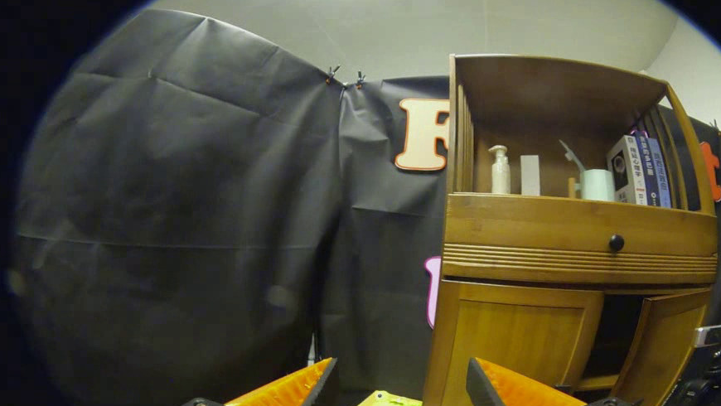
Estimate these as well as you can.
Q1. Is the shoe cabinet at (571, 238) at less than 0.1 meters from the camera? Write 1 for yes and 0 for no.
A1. 0

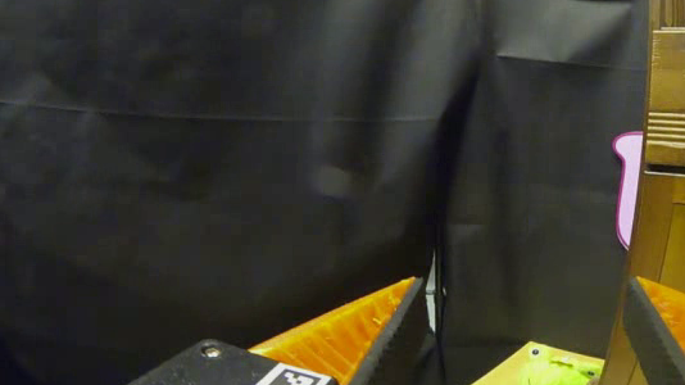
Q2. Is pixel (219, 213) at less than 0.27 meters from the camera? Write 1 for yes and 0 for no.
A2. 0

